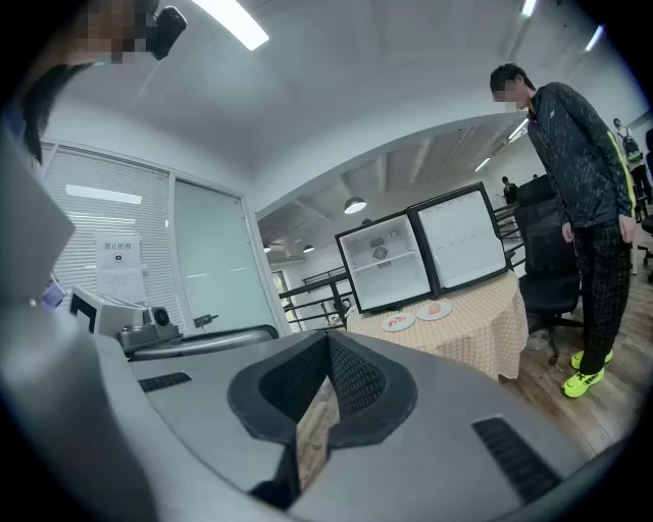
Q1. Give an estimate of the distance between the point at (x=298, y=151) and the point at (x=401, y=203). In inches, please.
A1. 156.5 in

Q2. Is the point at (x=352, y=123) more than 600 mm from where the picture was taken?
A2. Yep

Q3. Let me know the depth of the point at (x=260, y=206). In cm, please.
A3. 207.1 cm

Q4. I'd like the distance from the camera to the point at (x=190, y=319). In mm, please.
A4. 1011 mm

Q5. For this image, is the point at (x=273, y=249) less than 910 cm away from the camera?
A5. Yep

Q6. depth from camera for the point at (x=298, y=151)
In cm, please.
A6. 189.1 cm

